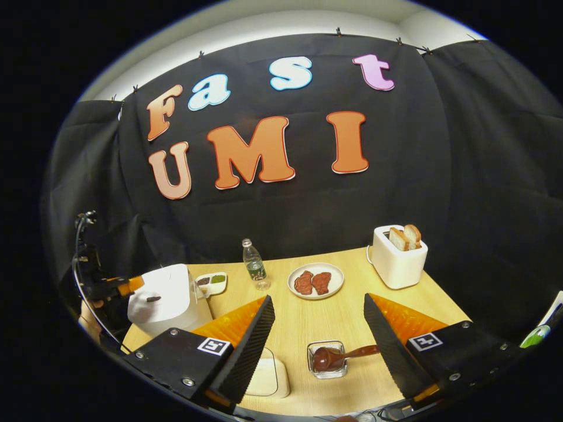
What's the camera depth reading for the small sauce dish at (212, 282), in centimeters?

Approx. 69.4 cm.

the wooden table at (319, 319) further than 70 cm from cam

No.

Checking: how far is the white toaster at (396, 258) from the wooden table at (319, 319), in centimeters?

Approx. 28.8 cm.

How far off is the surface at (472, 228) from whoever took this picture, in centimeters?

Approx. 51.4 cm.

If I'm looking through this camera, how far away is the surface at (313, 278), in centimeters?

Approx. 61.4 cm.

